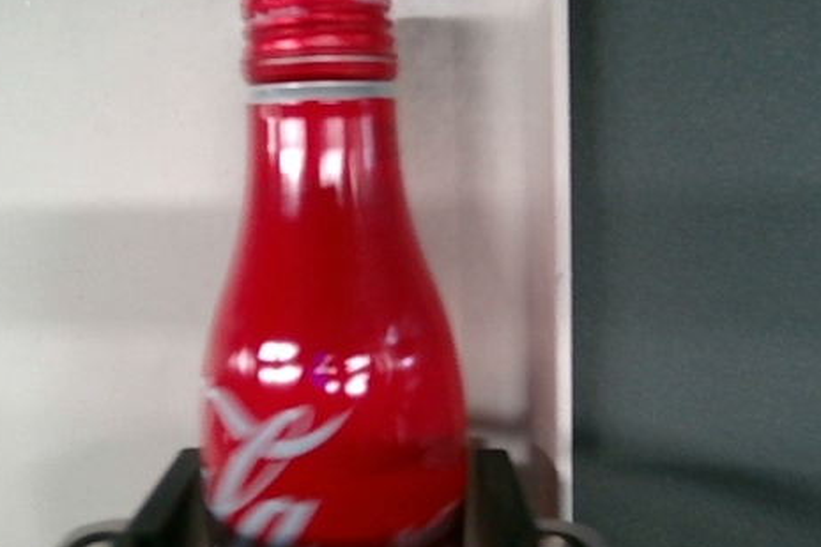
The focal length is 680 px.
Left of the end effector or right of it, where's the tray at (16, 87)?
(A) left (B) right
(A) left
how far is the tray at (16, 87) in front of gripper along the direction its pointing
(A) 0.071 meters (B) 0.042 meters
(B) 0.042 meters
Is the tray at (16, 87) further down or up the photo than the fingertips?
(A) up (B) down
(A) up
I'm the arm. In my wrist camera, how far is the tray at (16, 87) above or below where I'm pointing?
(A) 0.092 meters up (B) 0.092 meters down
(A) 0.092 meters up
